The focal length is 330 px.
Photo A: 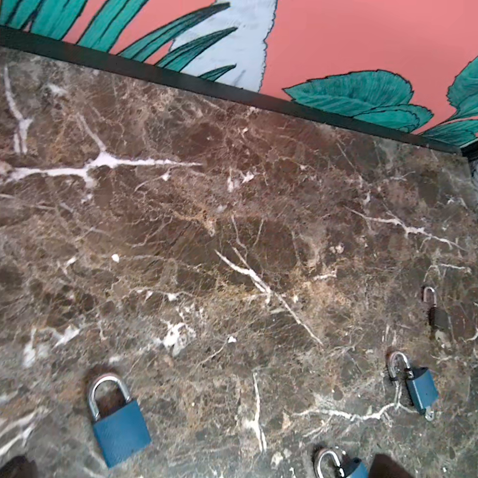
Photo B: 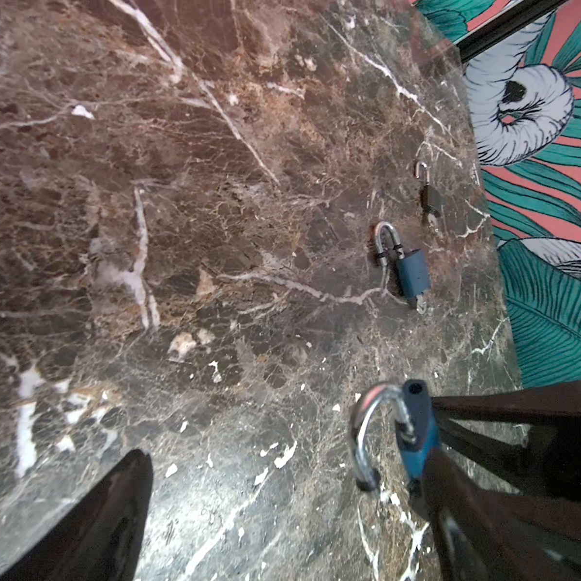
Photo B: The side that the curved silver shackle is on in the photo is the right.
